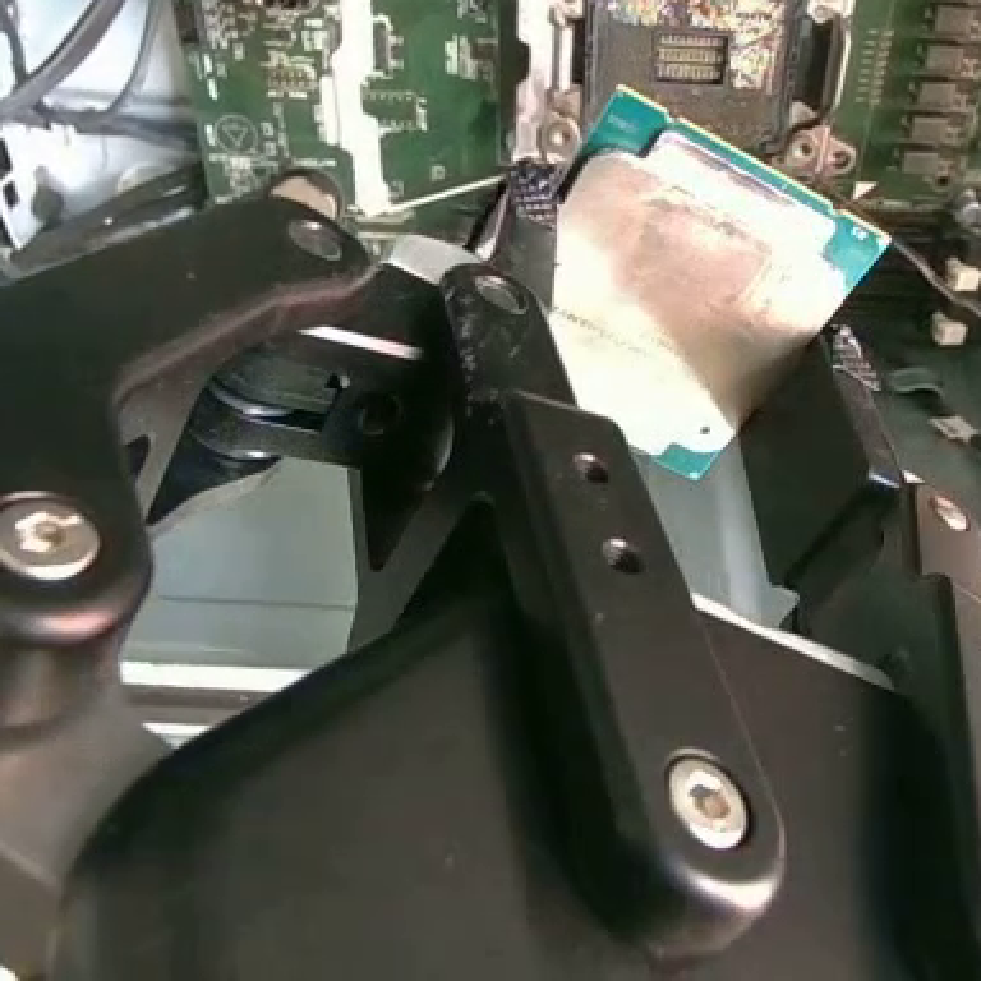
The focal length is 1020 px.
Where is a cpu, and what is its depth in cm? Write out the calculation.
Position in the image: (688, 300)
Edge pixels: (555, 223), (787, 357)
Apparent size = √((787 - 555)² + (357 - 223)²) = 268 px
Actual size ≈ 4.0 cm
Distance = focal length · actual size / apparent size = 1020 · 4.0 / 268 = 15.2 cm
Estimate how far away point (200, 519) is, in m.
0.260
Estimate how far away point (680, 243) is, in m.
0.140
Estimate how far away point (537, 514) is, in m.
0.079
